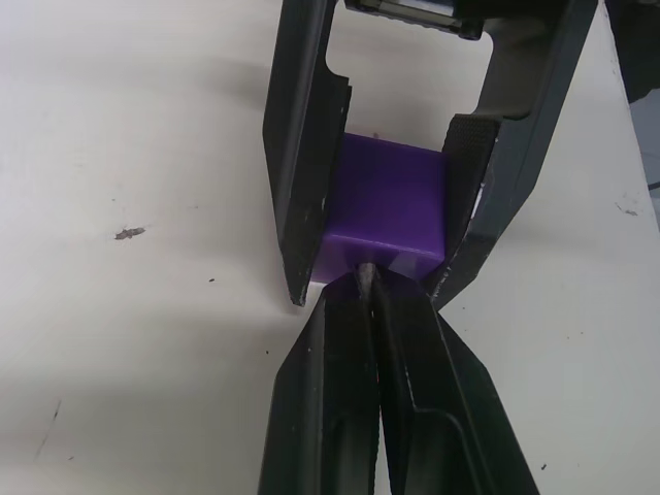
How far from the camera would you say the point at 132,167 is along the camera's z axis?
0.114 meters

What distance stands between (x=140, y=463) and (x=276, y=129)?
7.4cm

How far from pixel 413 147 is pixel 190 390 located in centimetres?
7.4

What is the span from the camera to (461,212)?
8.3 centimetres

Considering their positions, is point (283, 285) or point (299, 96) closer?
point (299, 96)

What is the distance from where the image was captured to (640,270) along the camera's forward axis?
120 mm

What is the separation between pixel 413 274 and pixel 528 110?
4.0cm

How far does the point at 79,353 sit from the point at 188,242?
0.035m

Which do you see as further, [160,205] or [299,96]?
[160,205]

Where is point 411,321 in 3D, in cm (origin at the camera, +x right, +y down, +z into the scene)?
(1.5, 1.3, 7.3)

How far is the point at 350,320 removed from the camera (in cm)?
7.4

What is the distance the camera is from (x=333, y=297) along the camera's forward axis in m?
0.081

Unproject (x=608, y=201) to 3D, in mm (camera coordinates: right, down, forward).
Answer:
(91, -15, 131)

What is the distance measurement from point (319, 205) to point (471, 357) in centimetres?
3.9

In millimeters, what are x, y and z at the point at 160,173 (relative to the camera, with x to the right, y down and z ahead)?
(-48, -20, 113)

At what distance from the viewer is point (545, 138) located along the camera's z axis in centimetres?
7.8

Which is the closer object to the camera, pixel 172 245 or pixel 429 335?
pixel 429 335

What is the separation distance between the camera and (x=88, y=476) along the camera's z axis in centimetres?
8.0

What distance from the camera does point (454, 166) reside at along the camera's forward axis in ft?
0.297

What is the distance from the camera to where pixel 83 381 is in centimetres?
8.7
